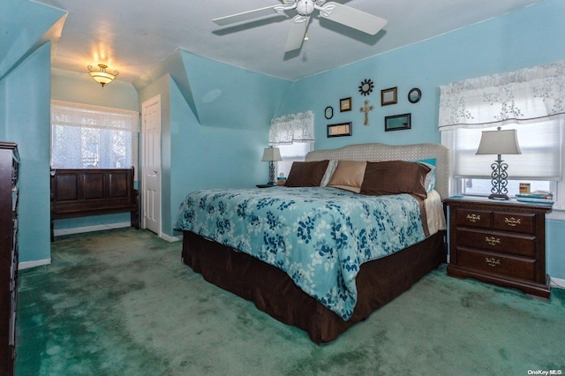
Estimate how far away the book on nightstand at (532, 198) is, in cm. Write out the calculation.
Opposite edges: (515, 195), (552, 198)
Physical size ≈ 31.3 cm
Size in the image = √((552 − 515)² + (198 − 195)²) = 37 px
Focal length ≈ 290 px
Depth = focal length × physical size ÷ size in the image = 290 × 31.3 ÷ 37 = 245.3 cm
